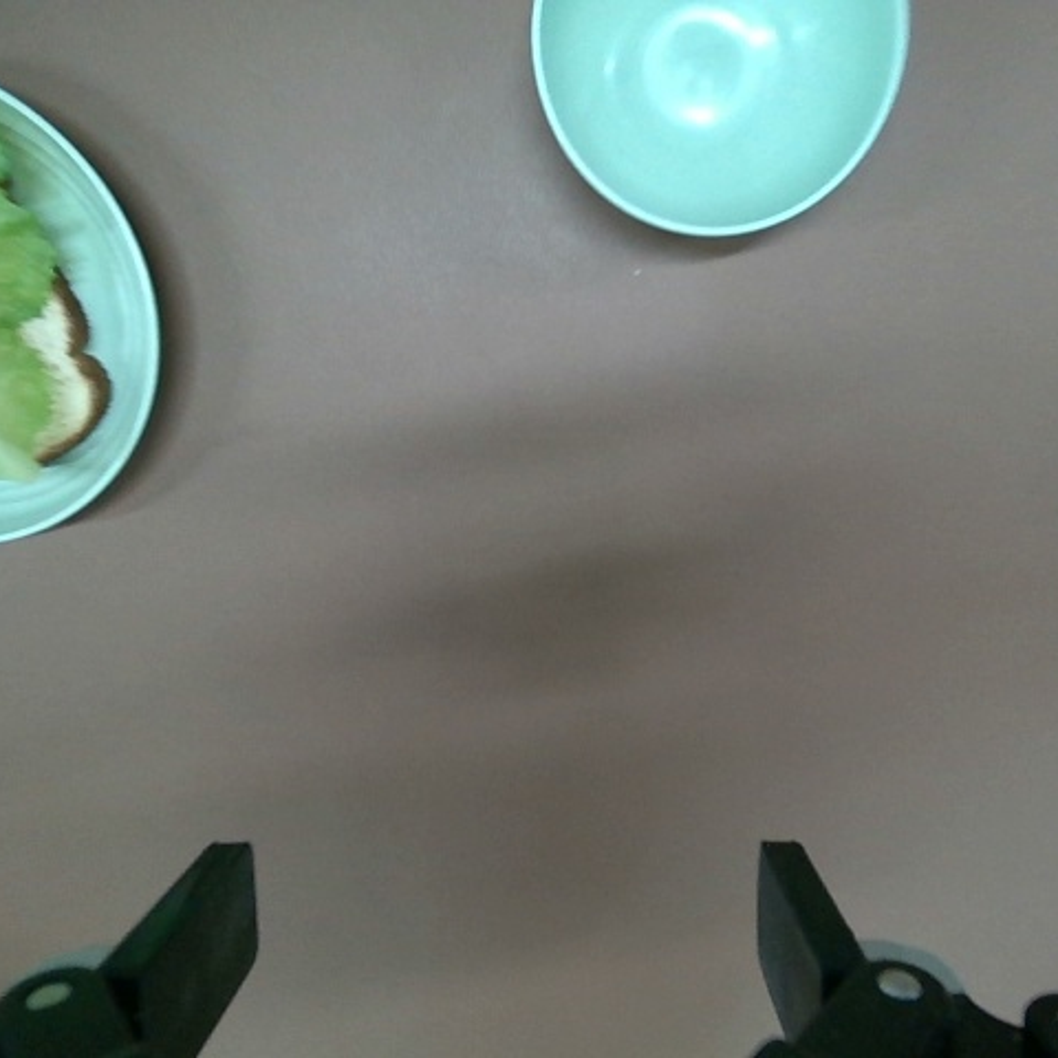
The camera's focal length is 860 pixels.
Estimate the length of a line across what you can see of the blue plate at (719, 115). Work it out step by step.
Real size ≈ 12.2 cm
Edges: (547, 117), (884, 117)
Apparent size = 884 - 547 = 337 px
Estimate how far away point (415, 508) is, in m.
0.402
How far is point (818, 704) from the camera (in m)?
0.433
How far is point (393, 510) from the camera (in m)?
0.402
